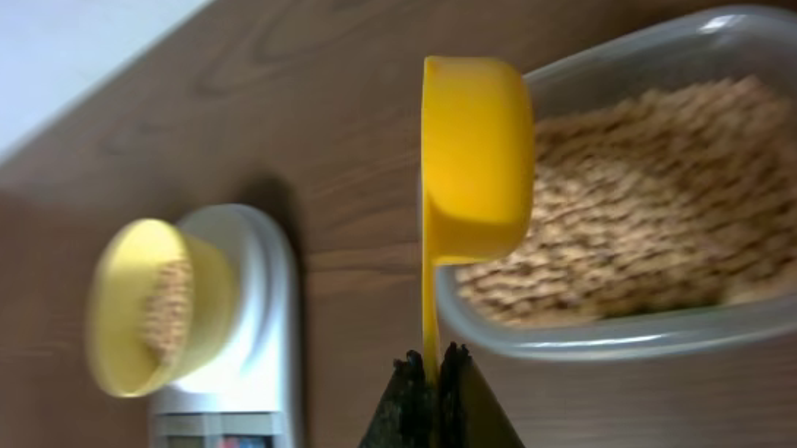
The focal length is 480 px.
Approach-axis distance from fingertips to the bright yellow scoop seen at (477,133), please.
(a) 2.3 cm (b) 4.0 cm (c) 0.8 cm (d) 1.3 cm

(b)

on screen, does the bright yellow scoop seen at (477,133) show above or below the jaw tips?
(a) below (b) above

(b)

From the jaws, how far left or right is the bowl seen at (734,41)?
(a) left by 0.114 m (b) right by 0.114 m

(b)

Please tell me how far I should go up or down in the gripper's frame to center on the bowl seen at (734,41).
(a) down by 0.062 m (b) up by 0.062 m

(b)

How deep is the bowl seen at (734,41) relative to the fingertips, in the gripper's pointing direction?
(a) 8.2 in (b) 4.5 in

(b)

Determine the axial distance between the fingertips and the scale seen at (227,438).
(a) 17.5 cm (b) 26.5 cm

(a)

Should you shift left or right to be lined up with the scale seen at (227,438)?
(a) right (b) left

(b)

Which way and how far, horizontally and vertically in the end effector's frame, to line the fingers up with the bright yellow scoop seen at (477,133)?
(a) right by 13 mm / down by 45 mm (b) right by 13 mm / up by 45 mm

(b)

